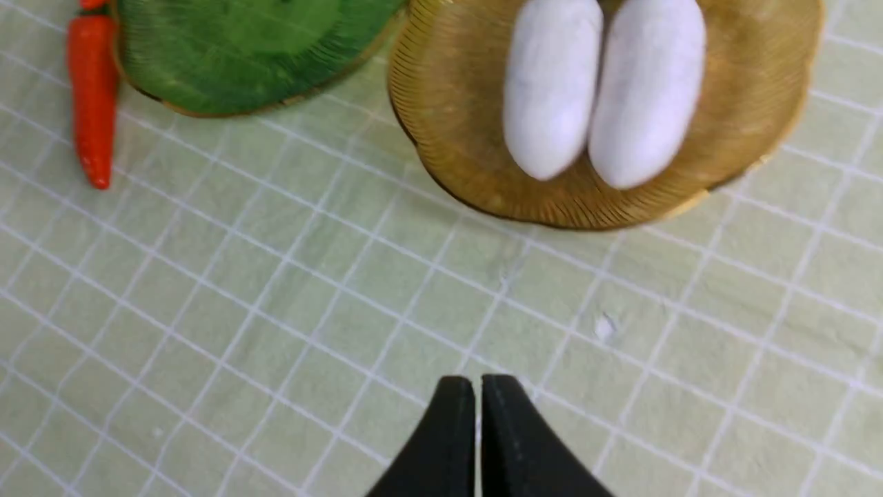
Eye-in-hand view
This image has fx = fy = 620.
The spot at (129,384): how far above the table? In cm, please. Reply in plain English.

Measured up from the table, the spot at (129,384) is at 0.0 cm.

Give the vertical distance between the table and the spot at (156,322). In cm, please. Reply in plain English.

The spot at (156,322) is 0.0 cm above the table.

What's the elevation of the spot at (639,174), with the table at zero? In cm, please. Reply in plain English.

Relative to the table, the height of the spot at (639,174) is 3.2 cm.

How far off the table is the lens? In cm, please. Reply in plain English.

The lens's height over the table is 37.0 cm.

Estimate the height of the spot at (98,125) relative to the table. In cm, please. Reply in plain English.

Measured up from the table, the spot at (98,125) is at 1.7 cm.

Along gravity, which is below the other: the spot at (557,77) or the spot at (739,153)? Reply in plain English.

The one that's lower is the spot at (739,153).

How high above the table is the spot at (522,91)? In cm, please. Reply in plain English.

Relative to the table, the height of the spot at (522,91) is 5.1 cm.

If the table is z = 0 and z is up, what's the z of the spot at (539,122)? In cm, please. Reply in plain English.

Relative to the table, the height of the spot at (539,122) is 4.8 cm.

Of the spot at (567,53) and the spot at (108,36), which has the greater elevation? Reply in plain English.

The one that's higher is the spot at (567,53).

